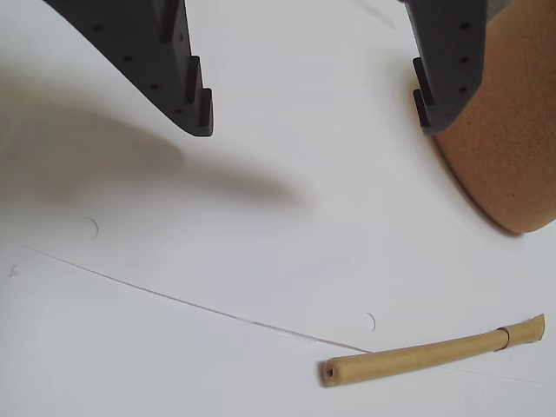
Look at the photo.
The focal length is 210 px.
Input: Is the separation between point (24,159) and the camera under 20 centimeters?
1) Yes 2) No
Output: 1
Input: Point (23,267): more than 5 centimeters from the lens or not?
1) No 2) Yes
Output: 2
